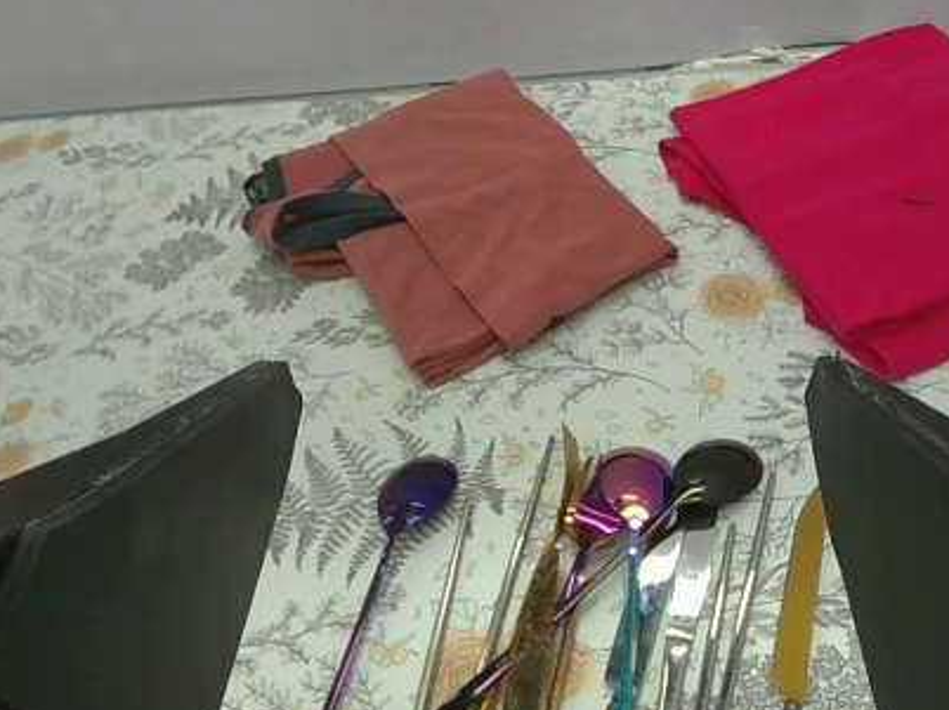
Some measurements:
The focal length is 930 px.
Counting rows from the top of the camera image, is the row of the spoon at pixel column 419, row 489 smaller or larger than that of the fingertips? larger
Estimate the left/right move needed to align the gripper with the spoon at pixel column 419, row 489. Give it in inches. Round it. left by 3
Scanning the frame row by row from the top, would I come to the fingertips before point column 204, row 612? yes
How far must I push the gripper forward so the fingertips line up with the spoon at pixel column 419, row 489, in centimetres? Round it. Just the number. 14
